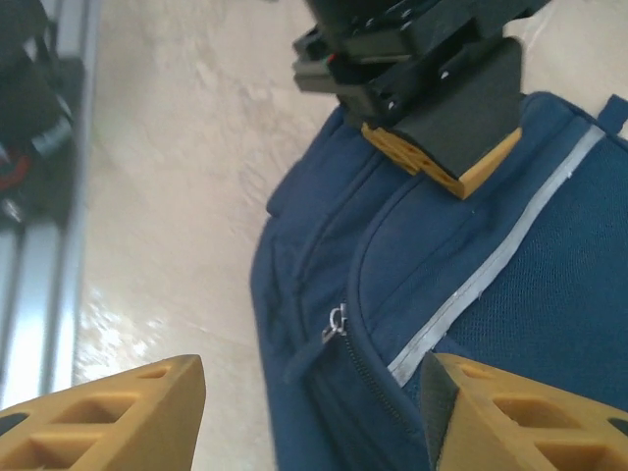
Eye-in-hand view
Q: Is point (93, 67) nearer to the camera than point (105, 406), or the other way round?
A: point (105, 406)
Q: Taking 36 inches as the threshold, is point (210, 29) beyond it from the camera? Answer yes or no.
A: no
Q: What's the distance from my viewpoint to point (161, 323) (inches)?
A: roughly 10.3 inches
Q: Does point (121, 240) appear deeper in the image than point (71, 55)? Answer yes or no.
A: no
